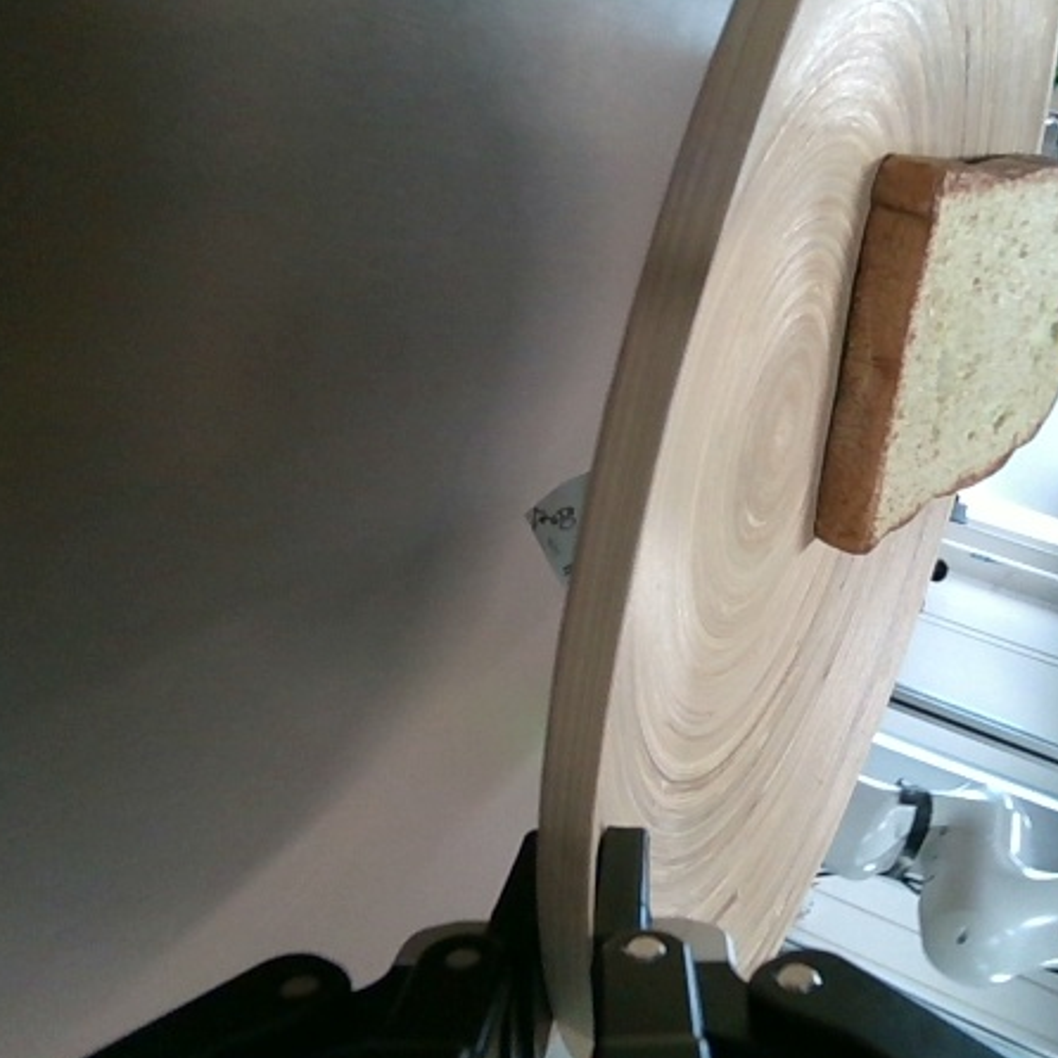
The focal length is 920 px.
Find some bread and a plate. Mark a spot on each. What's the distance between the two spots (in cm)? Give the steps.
Bread: pixel (957, 338), depth ~ 22.0 cm
Plate: pixel (753, 499), depth ~ 20.1 cm
Difference in the image plane ~ 6.5 cm
Depth difference = 22.0 - 20.1 = 1.9 cm
Straight-line distance = sqrt(difference in the image plane**2 + depth difference**2) = sqrt(6.5**2 + 1.9**2) = 6.8 cm
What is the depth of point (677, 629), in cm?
18.6
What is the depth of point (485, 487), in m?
0.370
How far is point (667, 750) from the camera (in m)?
0.187
